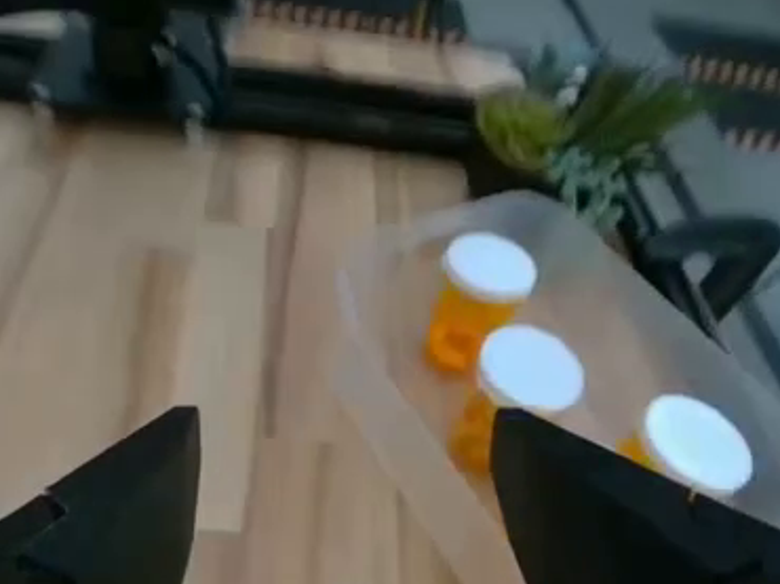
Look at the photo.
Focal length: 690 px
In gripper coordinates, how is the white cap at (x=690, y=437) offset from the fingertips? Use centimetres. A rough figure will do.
15 centimetres to the right, 9 centimetres down, 15 centimetres forward.

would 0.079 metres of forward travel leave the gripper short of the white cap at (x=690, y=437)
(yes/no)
Yes.

